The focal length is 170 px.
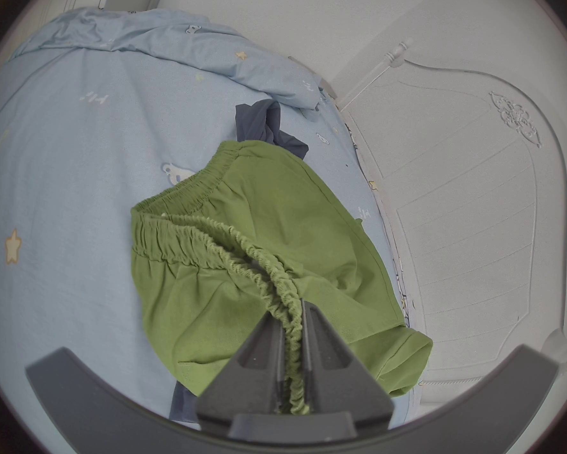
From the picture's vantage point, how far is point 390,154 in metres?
0.510

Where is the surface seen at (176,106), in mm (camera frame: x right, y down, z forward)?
(-179, -197, 206)

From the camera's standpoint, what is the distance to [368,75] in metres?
0.621

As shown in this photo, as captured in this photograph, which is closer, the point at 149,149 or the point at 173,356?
the point at 173,356

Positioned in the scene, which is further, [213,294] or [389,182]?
[389,182]

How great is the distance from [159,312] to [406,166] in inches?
26.46

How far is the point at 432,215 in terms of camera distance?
0.368 meters

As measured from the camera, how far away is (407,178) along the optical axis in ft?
1.461

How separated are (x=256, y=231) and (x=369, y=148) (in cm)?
65.9

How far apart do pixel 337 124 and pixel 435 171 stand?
41.8cm

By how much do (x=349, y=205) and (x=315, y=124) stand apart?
302 mm

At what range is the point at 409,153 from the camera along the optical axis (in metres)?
0.444

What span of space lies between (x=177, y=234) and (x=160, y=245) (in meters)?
0.018

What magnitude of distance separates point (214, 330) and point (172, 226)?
8.3 centimetres

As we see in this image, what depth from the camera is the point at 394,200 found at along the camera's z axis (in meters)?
0.481

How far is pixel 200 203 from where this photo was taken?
16.7cm

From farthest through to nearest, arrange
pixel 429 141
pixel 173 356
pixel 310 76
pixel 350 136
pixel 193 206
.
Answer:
pixel 350 136 → pixel 310 76 → pixel 429 141 → pixel 193 206 → pixel 173 356

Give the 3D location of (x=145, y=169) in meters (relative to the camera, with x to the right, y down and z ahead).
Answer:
(-0.163, -0.066, 0.155)

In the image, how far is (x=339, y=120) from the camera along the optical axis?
63.4 cm

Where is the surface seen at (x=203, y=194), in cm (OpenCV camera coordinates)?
(-8.9, -3.5, 17.0)

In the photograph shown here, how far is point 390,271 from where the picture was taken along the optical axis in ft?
1.318

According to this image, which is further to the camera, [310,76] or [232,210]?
[310,76]

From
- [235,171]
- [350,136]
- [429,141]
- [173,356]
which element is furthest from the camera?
[350,136]
